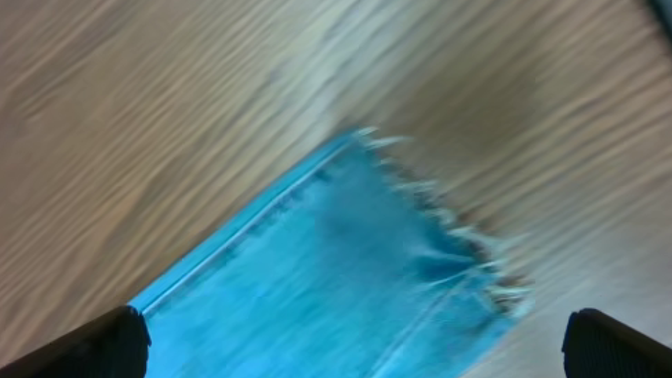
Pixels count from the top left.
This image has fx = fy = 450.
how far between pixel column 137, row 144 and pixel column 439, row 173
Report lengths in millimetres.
195 mm.
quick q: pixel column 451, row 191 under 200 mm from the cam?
Nope.
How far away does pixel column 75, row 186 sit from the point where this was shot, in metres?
0.311 m.
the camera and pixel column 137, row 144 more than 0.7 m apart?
Nope.
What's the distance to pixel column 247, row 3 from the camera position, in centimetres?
26.0 cm.
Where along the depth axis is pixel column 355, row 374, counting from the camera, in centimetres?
31.2 cm.
